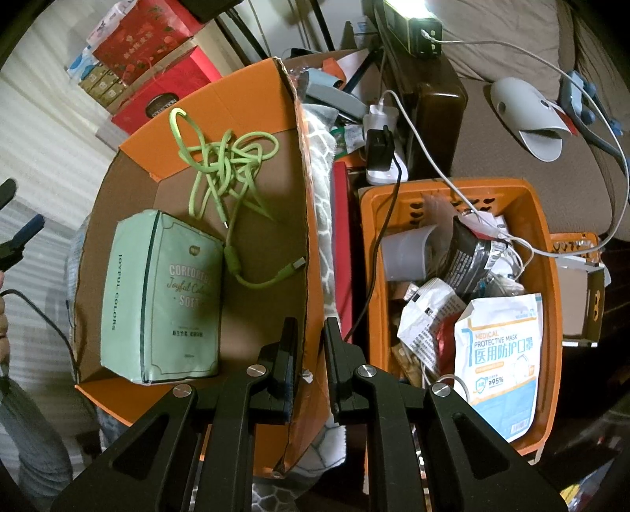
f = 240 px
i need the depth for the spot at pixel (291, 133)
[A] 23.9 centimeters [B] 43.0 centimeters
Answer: A
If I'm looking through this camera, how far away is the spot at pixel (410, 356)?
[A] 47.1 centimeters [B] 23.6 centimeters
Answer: B
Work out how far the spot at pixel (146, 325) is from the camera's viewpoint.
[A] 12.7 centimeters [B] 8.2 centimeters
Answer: A
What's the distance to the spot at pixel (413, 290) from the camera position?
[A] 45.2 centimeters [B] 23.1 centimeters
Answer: B
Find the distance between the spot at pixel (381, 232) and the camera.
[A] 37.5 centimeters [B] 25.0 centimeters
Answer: B
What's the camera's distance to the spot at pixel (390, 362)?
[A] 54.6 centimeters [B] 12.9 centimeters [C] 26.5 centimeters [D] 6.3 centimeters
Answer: C
